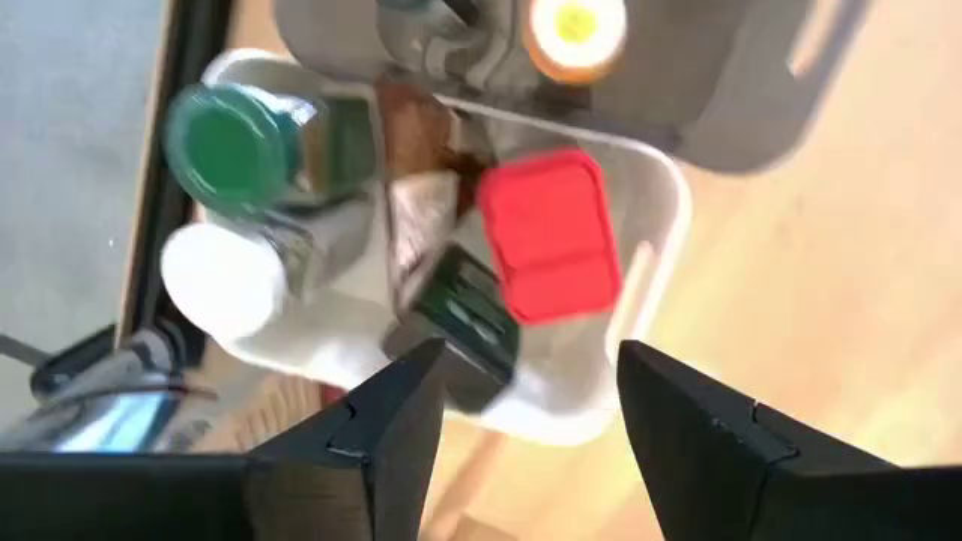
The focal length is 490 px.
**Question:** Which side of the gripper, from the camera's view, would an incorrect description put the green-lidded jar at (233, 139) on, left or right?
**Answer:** Right.

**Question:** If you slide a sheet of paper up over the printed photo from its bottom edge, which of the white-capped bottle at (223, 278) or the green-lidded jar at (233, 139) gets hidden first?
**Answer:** The white-capped bottle.

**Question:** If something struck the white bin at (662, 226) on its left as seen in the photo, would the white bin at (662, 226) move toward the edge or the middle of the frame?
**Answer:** The edge.

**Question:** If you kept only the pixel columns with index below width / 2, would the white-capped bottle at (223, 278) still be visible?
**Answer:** Yes.

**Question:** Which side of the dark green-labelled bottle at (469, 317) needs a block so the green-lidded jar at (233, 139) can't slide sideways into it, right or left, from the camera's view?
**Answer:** Left.

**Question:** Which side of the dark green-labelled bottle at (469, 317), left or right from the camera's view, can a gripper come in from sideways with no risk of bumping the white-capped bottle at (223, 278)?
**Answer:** Right.

